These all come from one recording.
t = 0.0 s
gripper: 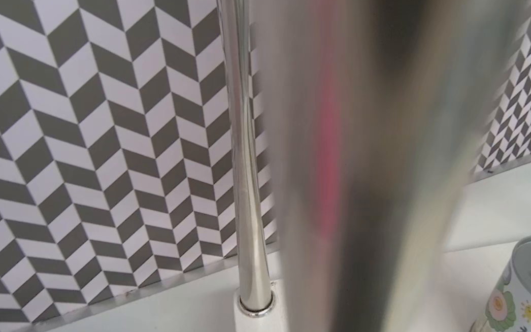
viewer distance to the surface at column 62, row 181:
31cm
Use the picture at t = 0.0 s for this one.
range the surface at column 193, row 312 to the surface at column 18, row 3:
27cm
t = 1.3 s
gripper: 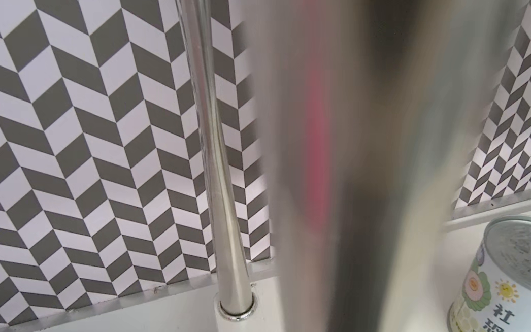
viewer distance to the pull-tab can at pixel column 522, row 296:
18cm
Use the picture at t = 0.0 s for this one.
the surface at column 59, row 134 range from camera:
30cm
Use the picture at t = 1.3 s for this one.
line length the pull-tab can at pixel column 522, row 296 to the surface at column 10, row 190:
38cm
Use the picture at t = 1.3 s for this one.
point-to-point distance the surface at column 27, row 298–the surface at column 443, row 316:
38cm
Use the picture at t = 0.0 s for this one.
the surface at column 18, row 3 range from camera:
26cm
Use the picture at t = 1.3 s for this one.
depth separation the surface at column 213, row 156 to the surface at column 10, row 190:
10cm
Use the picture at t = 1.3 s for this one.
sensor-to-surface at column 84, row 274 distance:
35cm
